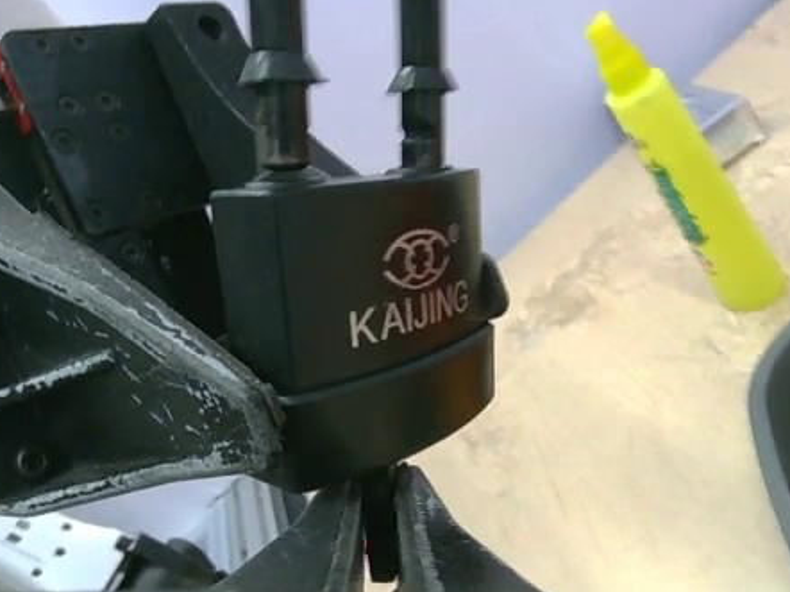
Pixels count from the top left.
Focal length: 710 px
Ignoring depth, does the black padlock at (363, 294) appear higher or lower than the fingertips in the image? higher
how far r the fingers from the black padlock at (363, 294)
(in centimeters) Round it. 5 centimeters
